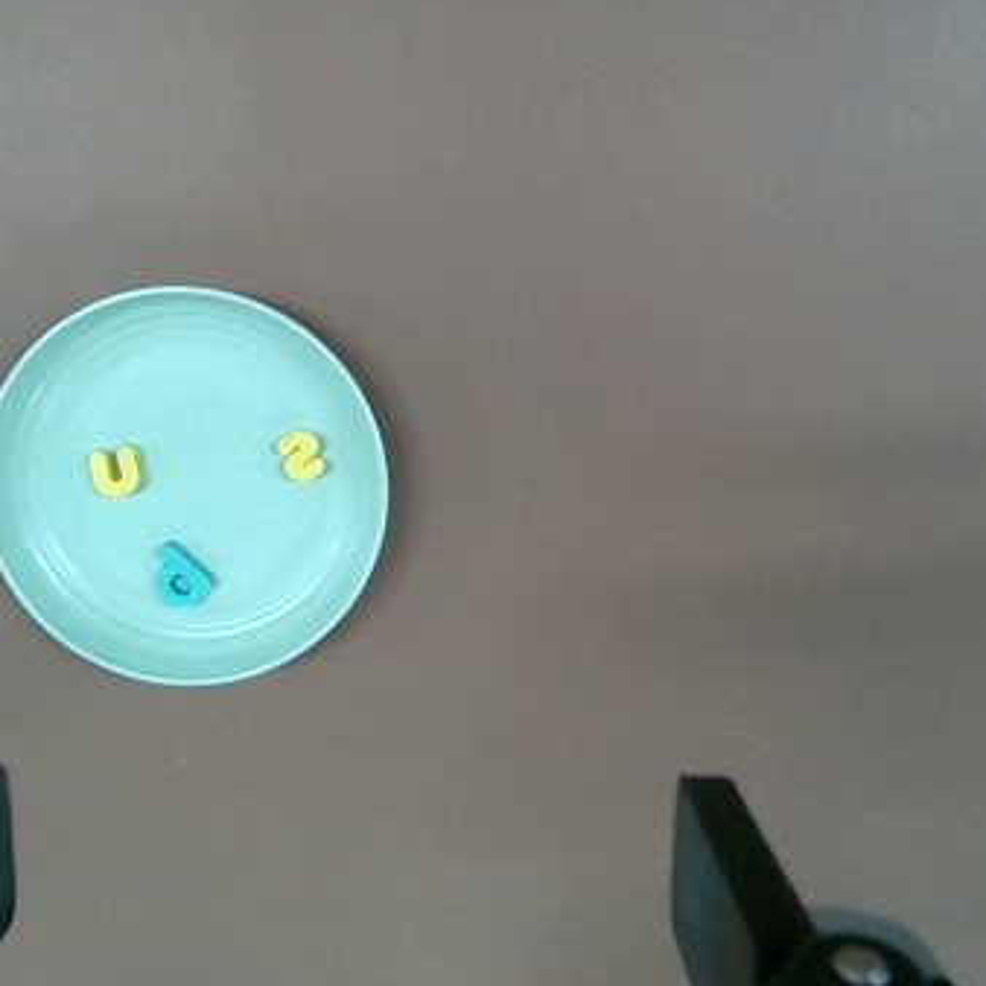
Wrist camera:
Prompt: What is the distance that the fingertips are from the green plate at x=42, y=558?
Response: From the end effector fingertips to the green plate at x=42, y=558 it is 444 millimeters.

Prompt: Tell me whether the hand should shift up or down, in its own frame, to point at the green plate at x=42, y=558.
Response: In the gripper's own frame, the vertical direction toward the green plate at x=42, y=558 is down.

